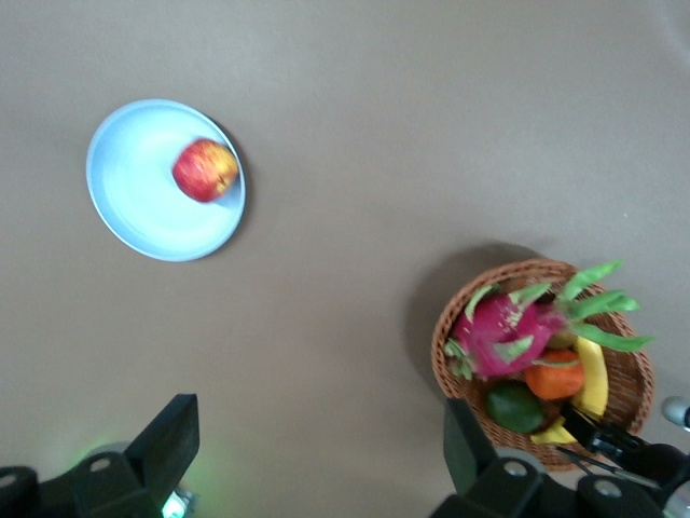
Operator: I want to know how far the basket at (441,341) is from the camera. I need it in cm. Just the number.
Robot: 51.7
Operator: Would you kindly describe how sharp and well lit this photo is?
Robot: The photo is fairly clear and evenly lit, with soft shadows and a greenish glow near the bottom left.
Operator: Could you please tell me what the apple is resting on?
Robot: A light blue plate
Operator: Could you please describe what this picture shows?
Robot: A view from above shows a red and yellow apple on a light blue plate and a wicker basket of assorted fruit on a grey surface, with black gripper parts along the bottom edge.
